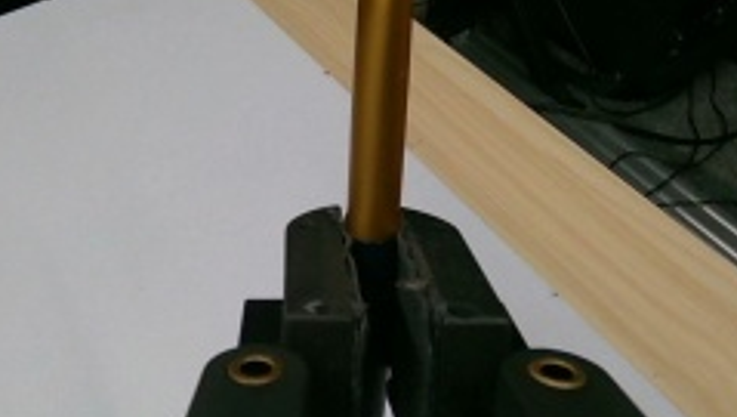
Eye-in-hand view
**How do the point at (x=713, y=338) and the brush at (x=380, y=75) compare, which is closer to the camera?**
brush at (x=380, y=75)

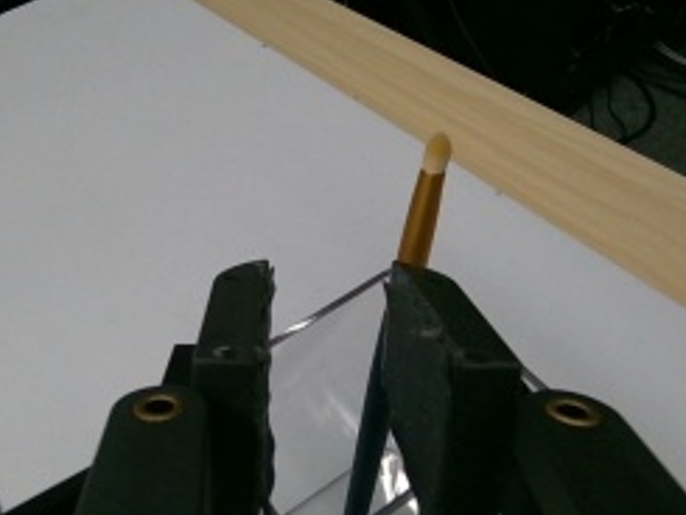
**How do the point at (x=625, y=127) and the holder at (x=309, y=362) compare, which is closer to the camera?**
holder at (x=309, y=362)

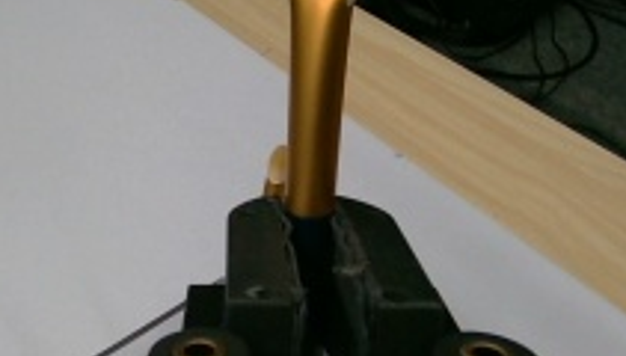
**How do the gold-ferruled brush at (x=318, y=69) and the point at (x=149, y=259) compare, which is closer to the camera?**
gold-ferruled brush at (x=318, y=69)

